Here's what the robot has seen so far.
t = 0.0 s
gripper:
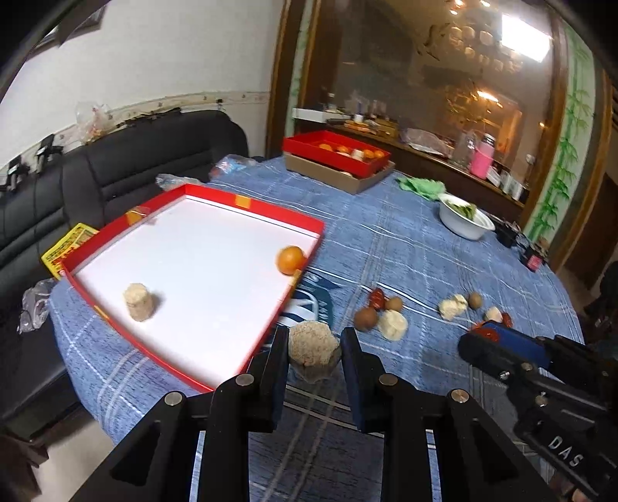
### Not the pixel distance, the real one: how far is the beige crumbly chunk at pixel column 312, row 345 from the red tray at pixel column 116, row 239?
About 315 mm apart.

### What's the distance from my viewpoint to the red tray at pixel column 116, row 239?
It's about 248 mm away.

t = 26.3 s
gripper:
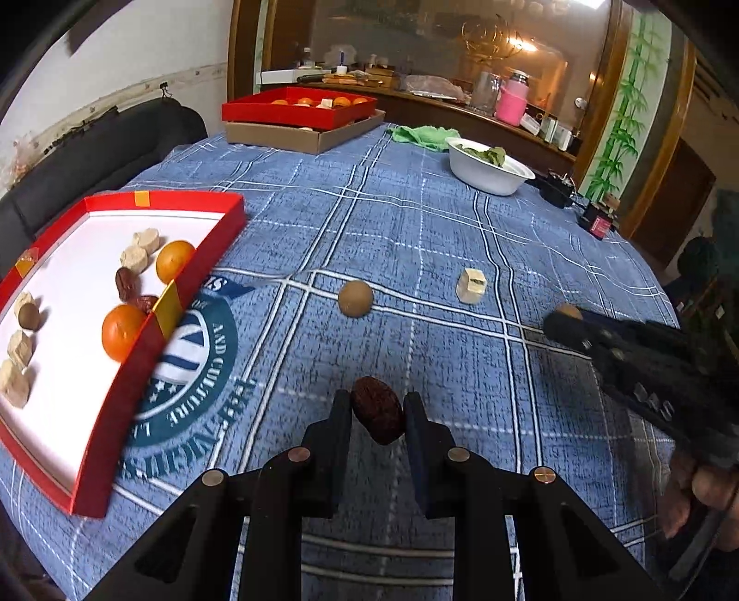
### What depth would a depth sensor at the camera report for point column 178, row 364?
About 137 mm from the camera.

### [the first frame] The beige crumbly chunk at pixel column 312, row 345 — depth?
That's 110 mm.

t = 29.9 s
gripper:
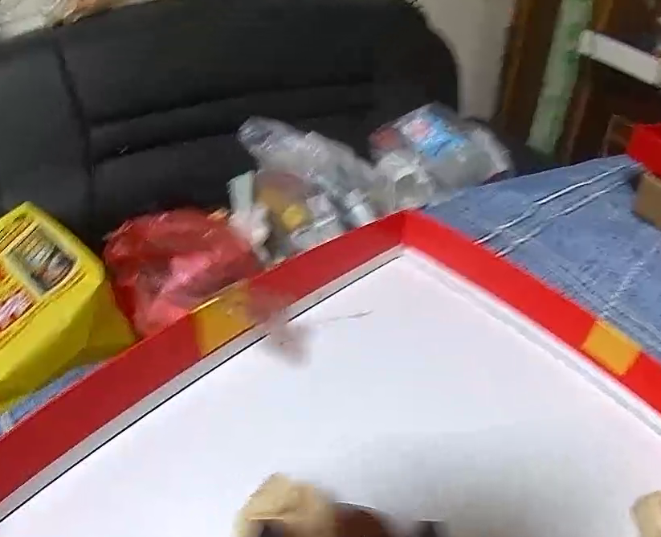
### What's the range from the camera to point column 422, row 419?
180 mm or so.

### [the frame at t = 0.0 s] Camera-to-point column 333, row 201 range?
Roughly 438 mm from the viewpoint.

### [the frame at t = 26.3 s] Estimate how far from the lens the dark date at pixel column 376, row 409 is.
The camera is 112 mm from the dark date at pixel column 376, row 409.

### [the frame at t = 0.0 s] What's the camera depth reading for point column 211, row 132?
That's 1040 mm.

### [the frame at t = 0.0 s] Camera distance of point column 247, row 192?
430 mm from the camera.

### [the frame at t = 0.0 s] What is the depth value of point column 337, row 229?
It's 371 mm away.

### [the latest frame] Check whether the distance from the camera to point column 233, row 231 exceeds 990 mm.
no

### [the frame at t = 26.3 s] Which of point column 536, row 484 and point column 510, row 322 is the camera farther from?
Point column 510, row 322 is farther.

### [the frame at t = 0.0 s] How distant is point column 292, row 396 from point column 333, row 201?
Roughly 360 mm in a straight line.

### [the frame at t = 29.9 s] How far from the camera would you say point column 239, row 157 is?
980 mm from the camera.

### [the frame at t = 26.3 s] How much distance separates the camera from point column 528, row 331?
The depth is 195 mm.

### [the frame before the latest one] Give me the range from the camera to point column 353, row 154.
It's roughly 378 mm from the lens.

